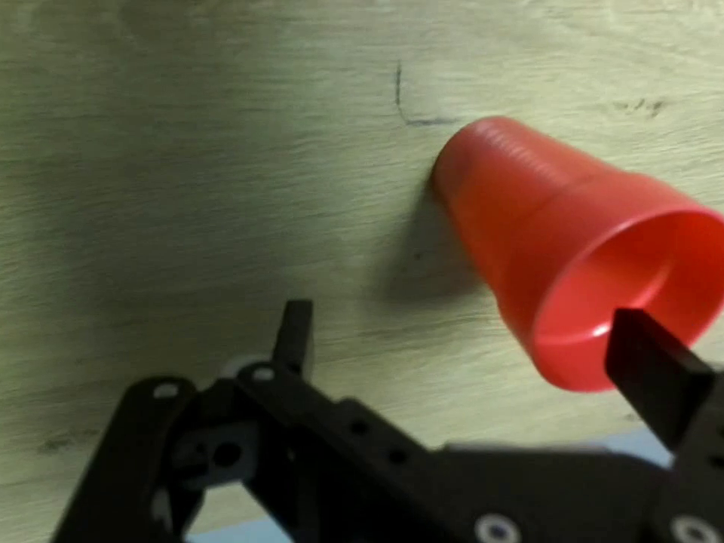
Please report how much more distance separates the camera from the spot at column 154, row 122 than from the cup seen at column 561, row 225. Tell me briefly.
Roughly 5.0 centimetres.
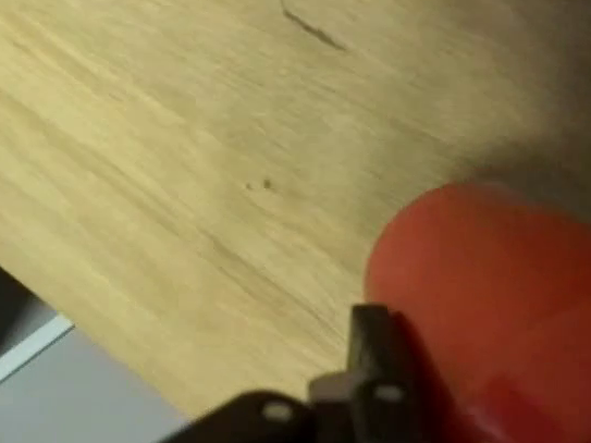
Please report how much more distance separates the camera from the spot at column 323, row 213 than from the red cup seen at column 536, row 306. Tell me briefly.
Roughly 17.2 centimetres.
